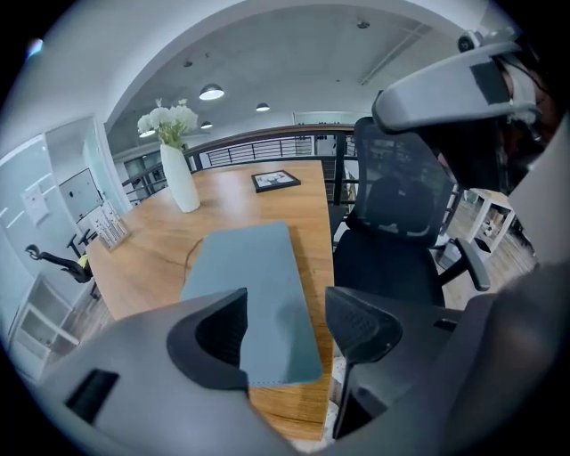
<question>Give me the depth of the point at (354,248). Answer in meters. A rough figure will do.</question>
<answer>0.59 m</answer>
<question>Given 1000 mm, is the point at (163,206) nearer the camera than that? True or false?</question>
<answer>true</answer>
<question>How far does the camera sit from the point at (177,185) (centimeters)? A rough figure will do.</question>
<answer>31 cm</answer>
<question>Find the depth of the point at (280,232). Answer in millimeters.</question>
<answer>235 mm</answer>
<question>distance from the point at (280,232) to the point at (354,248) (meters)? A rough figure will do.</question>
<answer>0.49 m</answer>
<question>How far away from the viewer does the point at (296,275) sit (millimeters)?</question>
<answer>160 mm</answer>
